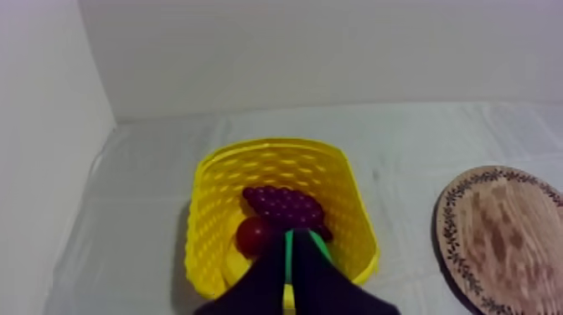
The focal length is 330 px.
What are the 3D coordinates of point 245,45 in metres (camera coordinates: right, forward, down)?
(-0.069, 0.591, -0.219)

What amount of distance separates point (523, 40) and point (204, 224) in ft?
2.541

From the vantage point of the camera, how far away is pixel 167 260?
0.418 meters

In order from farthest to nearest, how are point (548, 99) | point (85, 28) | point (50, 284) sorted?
point (548, 99)
point (85, 28)
point (50, 284)

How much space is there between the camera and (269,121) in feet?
2.106

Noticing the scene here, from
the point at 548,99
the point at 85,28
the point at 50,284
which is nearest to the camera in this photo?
the point at 50,284

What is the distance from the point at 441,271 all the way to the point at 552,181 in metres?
0.339

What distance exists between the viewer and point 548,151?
0.522m

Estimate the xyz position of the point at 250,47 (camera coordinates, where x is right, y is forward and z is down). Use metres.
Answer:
(-0.060, 0.594, -0.217)

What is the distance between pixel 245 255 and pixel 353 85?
16.77 inches

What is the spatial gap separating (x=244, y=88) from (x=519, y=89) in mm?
681

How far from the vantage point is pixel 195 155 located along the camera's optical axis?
57.8 centimetres

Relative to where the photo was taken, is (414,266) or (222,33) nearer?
(414,266)

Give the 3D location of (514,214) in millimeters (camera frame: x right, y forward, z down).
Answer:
(375, 416, 87)

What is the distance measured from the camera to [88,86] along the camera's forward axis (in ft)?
1.835

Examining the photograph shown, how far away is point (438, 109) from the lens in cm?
64.4

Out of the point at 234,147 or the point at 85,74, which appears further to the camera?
the point at 85,74

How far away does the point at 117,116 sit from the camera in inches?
26.57

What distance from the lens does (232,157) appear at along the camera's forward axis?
16.65 inches

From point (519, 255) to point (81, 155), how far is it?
0.759m

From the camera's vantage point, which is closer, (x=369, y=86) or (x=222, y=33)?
(x=222, y=33)

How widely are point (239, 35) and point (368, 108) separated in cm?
30.1

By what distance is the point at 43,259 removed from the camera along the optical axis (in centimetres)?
38.1
